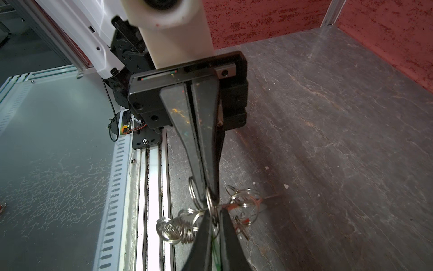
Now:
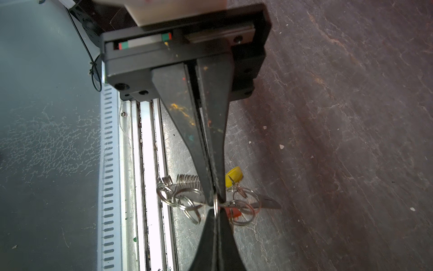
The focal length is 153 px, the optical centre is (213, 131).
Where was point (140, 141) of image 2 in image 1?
[146, 187]
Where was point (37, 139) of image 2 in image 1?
[47, 189]
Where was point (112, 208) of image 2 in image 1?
[109, 264]
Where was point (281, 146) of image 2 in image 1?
[286, 186]
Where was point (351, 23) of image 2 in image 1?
[326, 79]
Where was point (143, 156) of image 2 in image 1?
[148, 202]
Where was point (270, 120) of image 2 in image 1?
[271, 161]
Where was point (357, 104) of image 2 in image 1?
[349, 143]
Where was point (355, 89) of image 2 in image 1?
[344, 129]
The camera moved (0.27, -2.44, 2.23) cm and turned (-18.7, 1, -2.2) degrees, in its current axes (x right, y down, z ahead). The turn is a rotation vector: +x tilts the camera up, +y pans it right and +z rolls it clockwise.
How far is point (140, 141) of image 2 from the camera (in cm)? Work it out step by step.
Same point in image 1: (146, 187)
Lens distortion: small
Corrected for the turn = (146, 187) rotated by (18.7, -1, 2.2) degrees = (146, 132)
Disparity in y = 132 - 141 = -9 px, too small to triangulate
Depth by eye ≈ 32.4 cm
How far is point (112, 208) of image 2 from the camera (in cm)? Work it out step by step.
Same point in image 1: (109, 264)
Lens distortion: small, but non-square pixels can throw off triangulation
Depth by eye ≈ 28.8 cm
